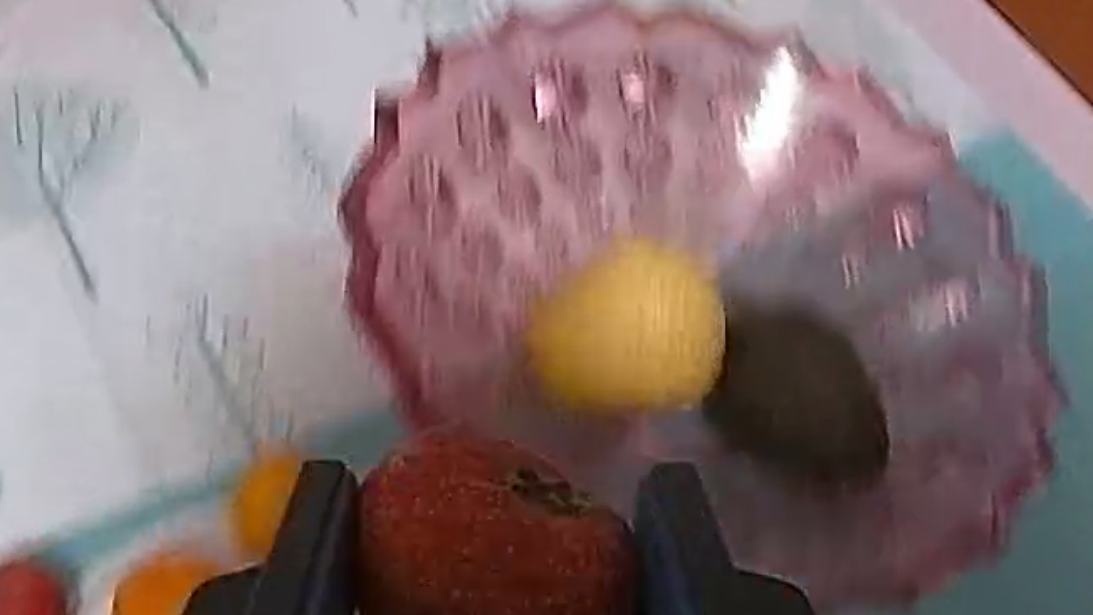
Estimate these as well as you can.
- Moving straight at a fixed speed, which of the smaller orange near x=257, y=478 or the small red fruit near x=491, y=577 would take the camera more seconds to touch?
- the smaller orange
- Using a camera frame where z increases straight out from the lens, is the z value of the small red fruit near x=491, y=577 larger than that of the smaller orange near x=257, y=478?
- no
